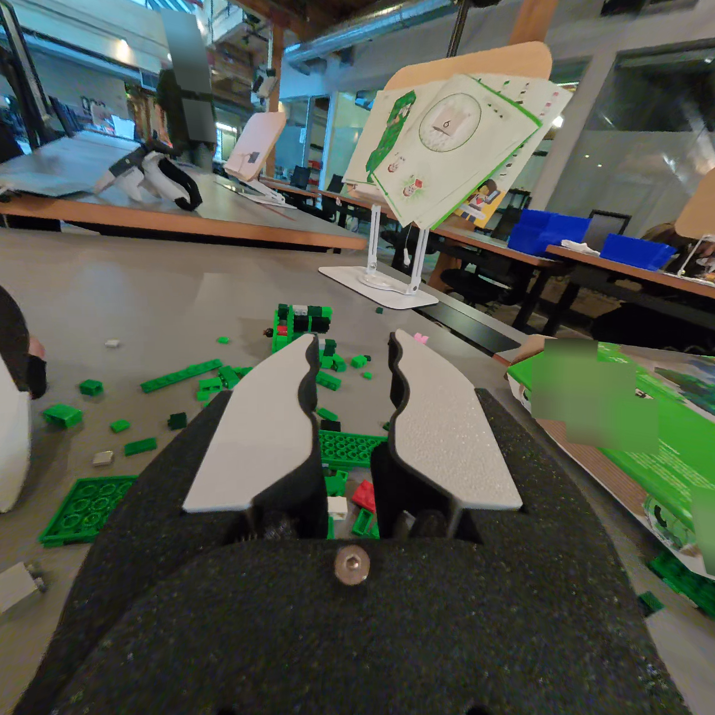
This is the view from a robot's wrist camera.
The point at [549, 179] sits 3.29 meters from the camera.
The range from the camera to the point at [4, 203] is 0.44 meters.
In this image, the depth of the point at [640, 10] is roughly 2.53 meters.
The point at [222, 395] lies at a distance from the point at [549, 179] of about 4.33 meters.
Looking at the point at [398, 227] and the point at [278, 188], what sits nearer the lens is the point at [398, 227].
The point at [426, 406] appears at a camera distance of 0.09 meters.
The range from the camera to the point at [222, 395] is 0.09 meters.
